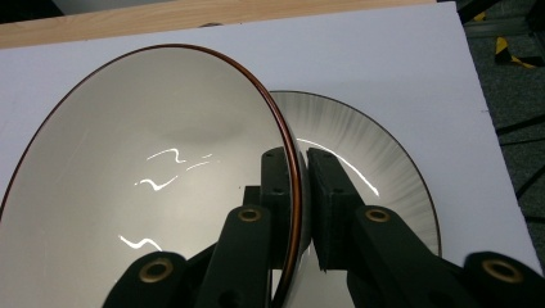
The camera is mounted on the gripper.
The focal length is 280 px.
**Question:** The surface at (288,81) from the surface at (352,91), distance? Answer in a sentence.
**Answer:** A string stretched from the surface at (288,81) to the surface at (352,91) would measure 2.1 in.

**Question:** Depth to the surface at (27,53), please. Answer in a sentence.
**Answer:** From the viewpoint of this photo, the surface at (27,53) is 13.9 in away.

**Question:** Any idea how far the surface at (449,161) is from the surface at (27,53)? Answer in a sentence.
**Answer:** As the crow flies, the surface at (449,161) to the surface at (27,53) is 18.8 in.

